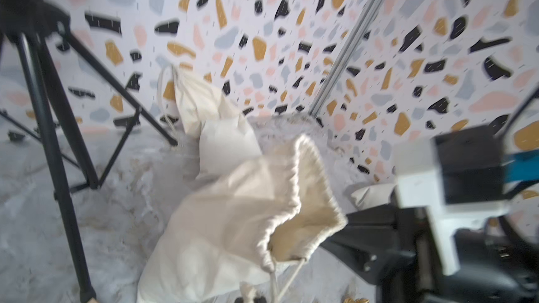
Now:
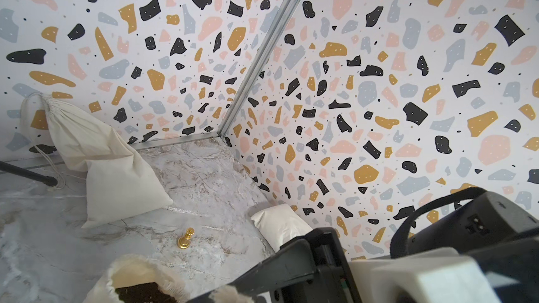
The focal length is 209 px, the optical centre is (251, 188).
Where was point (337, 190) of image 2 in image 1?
hidden
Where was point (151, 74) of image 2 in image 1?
[255, 43]
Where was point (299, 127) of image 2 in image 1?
[418, 87]
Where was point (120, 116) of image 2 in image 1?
[225, 90]
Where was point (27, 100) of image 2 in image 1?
[162, 72]
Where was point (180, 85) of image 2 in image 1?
[279, 55]
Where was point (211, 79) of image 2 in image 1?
[309, 47]
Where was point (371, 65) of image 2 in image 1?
out of view
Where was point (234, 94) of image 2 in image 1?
[330, 66]
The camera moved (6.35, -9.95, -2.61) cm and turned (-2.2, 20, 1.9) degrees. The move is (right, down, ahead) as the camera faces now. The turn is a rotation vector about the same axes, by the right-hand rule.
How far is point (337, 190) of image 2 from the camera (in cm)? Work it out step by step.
In image 1: hidden, so can't triangulate
Estimated depth ≈ 70.0 cm
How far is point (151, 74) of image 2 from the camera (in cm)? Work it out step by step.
In image 1: (255, 43)
Lens distortion: small, but non-square pixels can throw off triangulation
Estimated depth ≈ 51.0 cm
